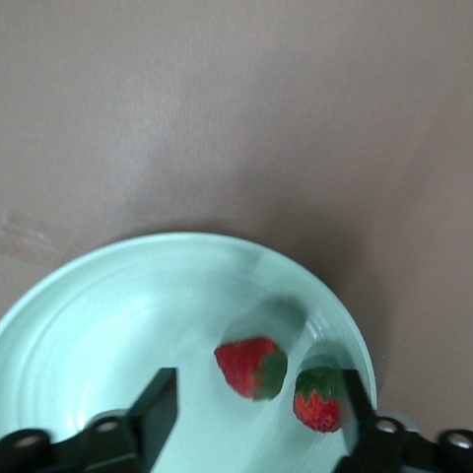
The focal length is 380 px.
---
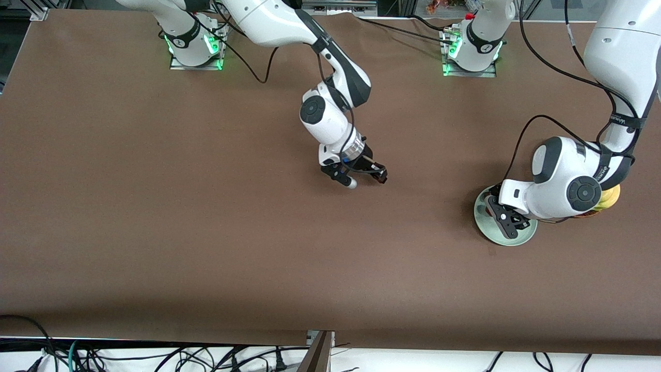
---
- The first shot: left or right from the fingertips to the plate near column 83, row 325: left
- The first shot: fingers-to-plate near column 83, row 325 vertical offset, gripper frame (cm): up: 1.7
